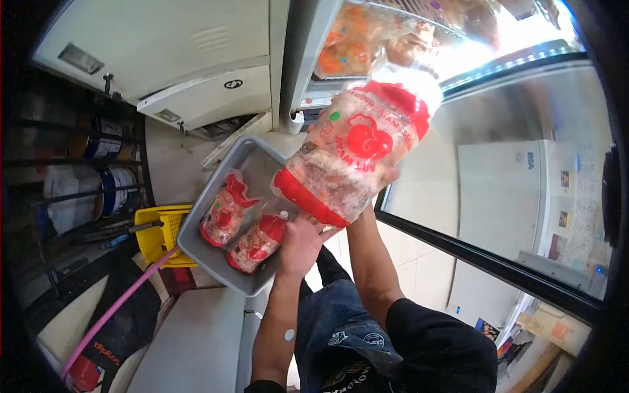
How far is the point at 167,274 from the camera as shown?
91.8 cm

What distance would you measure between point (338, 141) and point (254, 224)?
0.516 meters

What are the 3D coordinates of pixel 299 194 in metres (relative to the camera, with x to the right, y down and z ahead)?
(-0.013, 0.000, 0.244)

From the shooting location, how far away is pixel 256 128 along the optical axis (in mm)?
741

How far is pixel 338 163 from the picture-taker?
229 mm

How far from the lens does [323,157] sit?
0.756 ft

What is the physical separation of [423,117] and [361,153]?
13.6 cm

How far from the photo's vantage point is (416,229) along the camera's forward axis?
0.554 m

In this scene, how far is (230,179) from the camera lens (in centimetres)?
61.5

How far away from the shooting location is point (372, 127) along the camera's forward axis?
0.233 metres

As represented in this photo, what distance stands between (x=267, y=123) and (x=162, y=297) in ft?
3.289

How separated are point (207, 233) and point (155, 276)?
0.569 m

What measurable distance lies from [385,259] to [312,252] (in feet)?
0.451

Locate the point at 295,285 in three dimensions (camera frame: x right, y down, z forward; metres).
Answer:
(-0.025, 0.149, 0.310)

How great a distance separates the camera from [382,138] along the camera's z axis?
0.232 m

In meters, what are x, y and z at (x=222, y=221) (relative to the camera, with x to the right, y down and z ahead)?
(-0.289, 0.088, 0.617)

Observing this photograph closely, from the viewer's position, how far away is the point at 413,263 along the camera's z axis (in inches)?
49.30
